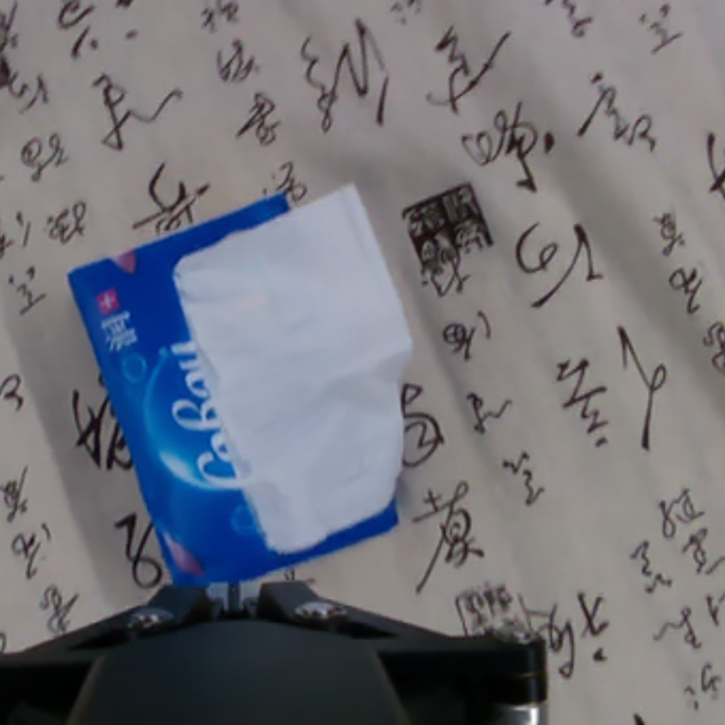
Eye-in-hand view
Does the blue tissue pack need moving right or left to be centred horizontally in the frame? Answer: right
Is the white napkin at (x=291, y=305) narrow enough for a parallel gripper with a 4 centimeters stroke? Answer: nope
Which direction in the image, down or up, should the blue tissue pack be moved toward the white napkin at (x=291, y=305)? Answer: up
